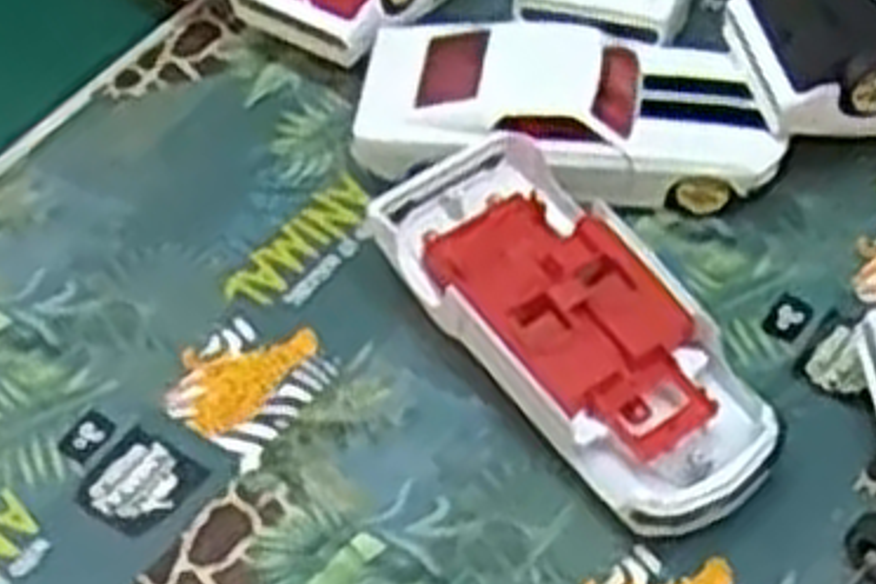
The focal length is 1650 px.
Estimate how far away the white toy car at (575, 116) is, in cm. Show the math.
Opposite edges: (361, 89), (787, 138)
Physical size ≈ 13.1 cm
Apparent size = √((787 − 361)² + (138 − 89)²) = 429 px
Distance from the camera = focal length × physical size ÷ apparent size = 1650 × 13.1 ÷ 429 = 50.4 cm
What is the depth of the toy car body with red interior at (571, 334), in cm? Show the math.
Opposite edges: (425, 167), (741, 506)
Physical size ≈ 12.8 cm
Apparent size = √((741 − 425)² + (506 − 167)²) = 463 px
Distance from the camera = focal length × physical size ÷ apparent size = 1650 × 12.8 ÷ 463 = 45.6 cm
